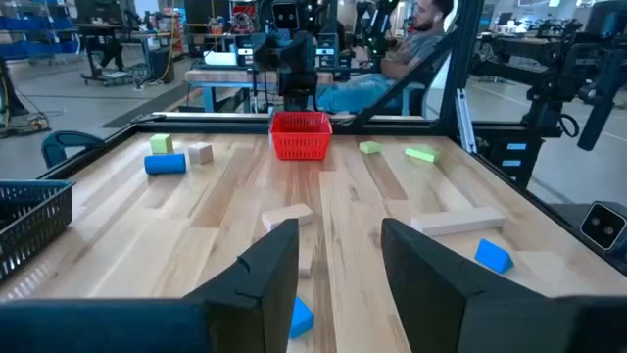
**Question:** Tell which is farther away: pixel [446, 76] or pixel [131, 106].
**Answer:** Pixel [131, 106].

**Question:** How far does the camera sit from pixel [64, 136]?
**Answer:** 57.2 cm.

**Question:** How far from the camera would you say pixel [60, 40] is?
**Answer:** 431.7 cm.

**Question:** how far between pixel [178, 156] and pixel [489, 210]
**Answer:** 49.1 cm.

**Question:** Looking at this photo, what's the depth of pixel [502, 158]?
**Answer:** 78.3 cm.

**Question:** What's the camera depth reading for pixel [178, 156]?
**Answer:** 54.2 cm.

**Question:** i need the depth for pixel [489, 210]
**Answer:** 42.8 cm.

